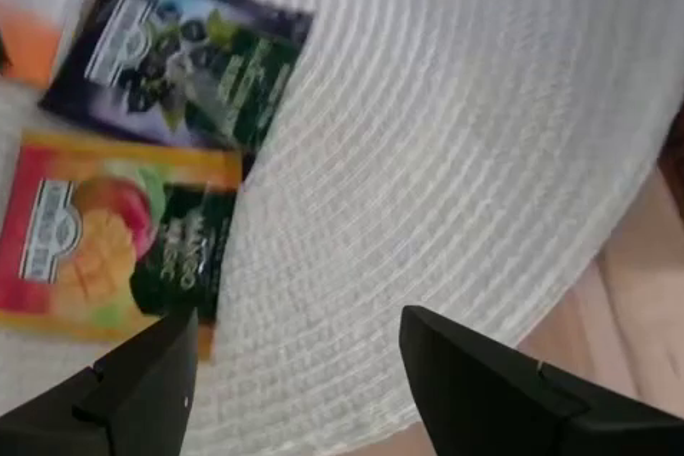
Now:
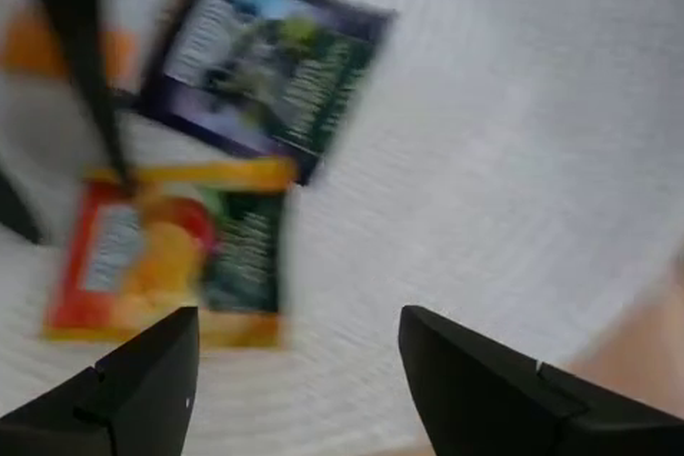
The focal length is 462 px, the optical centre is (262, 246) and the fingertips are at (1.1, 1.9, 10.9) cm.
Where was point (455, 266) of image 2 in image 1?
[388, 272]
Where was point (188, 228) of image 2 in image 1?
[128, 218]
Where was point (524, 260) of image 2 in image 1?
[453, 266]
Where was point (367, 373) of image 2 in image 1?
[300, 382]
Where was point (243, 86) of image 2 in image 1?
[166, 84]
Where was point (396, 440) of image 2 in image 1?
[330, 451]
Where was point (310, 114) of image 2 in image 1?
[238, 111]
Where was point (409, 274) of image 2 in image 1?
[343, 280]
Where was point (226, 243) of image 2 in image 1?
[165, 238]
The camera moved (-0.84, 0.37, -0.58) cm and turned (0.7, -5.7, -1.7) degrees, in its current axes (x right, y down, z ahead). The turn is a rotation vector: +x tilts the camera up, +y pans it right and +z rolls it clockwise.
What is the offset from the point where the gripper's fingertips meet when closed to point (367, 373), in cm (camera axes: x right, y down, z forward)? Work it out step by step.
Same point in image 1: (300, 382)
Lens distortion: small
Corrected for the turn = (300, 382) rotated by (-0.7, 5.7, 1.7) degrees = (343, 392)
Shift in x = 343 - 367 = -24 px
Pixels from centre = 343 - 262 = 81 px
Depth = (focal length * move right - pixels from centre * move ahead) / shift = (462 * (-0.84) - 81 * (-0.58)) / (-24) = (-388.08 - (-46.98)) / (-24) = -341.1 / (-24) = 14.2 cm
Right of the camera = (x - centre x) * depth / focal length = (367 - 262) * 14.2 / 462 = 3.2 cm
Down from the camera = (y - centre y) * depth / focal length = (373 - 246) * 14.2 / 462 = 3.9 cm
Offset = (right, down, depth) - fingertips = (3.2, 3.9, 14.2) - (1.1, 1.9, 10.9) = (2.1, 2.0, 3.3) cm
Is that point where the fingertips would close? no
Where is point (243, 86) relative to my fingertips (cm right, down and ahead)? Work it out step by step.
Same point in image 1: (166, 84)
Lens distortion: small
Corrected for the turn = (166, 84) rotated by (-0.7, 5.7, 1.7) degrees = (218, 91)
Shift in x = 218 - 243 = -25 px
Pixels from centre = 218 - 262 = -44 px
Depth = (focal length * move right - pixels from centre * move ahead) / shift = (462 * (-0.84) - (-44) * (-0.58)) / (-25) = (-388.08 - 25.52) / (-25) = -413.6 / (-25) = 16.5 cm
Right of the camera = (x - centre x) * depth / focal length = (243 - 262) * 16.5 / 462 = -0.7 cm
Down from the camera = (y - centre y) * depth / focal length = (86 - 246) * 16.5 / 462 = -5.7 cm
Offset = (right, down, depth) - fingertips = (-0.7, -5.7, 16.5) - (1.1, 1.9, 10.9) = (-1.8, -7.6, 5.6) cm
Is that point where the fingertips would close? no
